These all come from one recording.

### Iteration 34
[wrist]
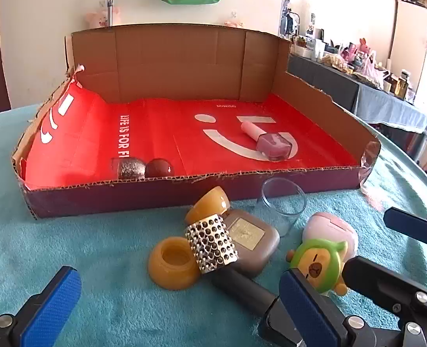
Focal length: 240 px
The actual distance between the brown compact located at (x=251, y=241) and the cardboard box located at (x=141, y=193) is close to 3 inches.
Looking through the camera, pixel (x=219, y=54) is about 15 inches away.
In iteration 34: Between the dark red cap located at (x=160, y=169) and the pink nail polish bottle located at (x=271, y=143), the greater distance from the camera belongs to the pink nail polish bottle.
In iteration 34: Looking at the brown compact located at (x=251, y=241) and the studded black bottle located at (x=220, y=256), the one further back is the brown compact.

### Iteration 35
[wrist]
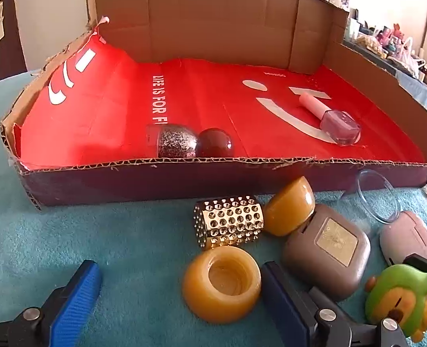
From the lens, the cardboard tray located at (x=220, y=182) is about 5 inches away.
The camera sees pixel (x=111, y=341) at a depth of 3 inches.

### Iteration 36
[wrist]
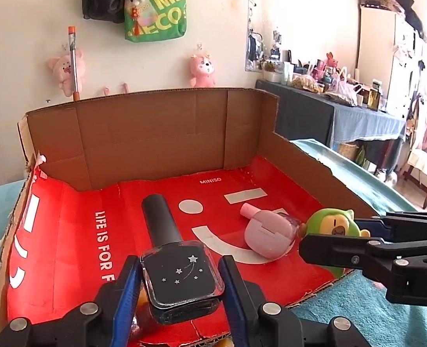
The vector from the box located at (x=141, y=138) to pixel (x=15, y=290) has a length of 10 inches.

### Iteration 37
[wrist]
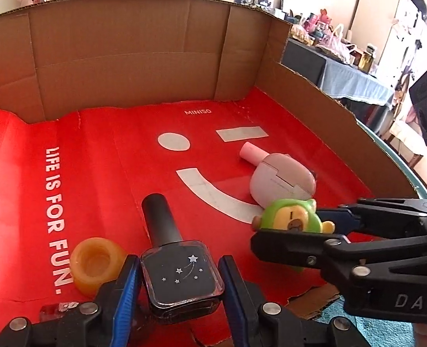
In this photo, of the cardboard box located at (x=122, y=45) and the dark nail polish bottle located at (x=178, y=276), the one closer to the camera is the dark nail polish bottle.
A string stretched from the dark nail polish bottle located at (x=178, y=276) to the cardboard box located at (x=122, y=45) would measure 9 inches.
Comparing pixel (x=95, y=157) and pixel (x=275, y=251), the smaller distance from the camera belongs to pixel (x=275, y=251).
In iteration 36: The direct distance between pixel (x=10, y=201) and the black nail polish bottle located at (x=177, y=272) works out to 14 inches.
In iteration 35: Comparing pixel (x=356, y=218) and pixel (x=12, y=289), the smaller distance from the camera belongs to pixel (x=12, y=289).
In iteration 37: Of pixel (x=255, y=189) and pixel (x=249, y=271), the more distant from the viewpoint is pixel (x=255, y=189).
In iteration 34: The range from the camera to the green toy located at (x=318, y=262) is 6 inches.
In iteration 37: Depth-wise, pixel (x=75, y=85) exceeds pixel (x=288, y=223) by 3 inches.
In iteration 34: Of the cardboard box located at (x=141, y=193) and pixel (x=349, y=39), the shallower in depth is the cardboard box located at (x=141, y=193).
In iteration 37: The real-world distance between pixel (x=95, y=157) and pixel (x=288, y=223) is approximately 6 inches.
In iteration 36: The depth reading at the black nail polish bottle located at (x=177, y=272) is 4 inches.
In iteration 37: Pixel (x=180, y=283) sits 4 inches from the camera.
